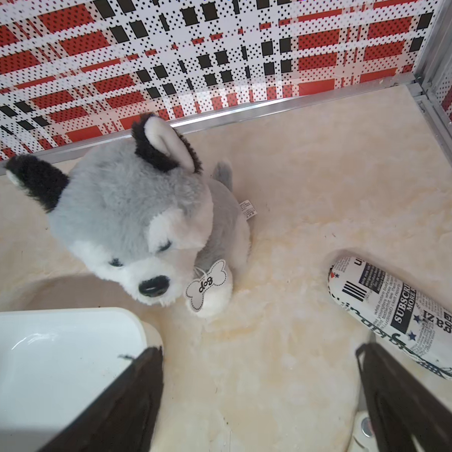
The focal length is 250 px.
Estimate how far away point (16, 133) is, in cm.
50.1
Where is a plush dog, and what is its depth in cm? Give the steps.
Pixel: (150, 222)
Edges: (91, 270), (183, 137)
Apparent size = √((183 - 91)² + (270 - 137)²) = 162 px
True size ≈ 11.2 cm
Distance = focal length × true size / apparent size = 250 × 11.2 / 162 = 17.3 cm
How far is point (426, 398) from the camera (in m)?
0.068
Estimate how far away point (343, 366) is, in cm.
28.8
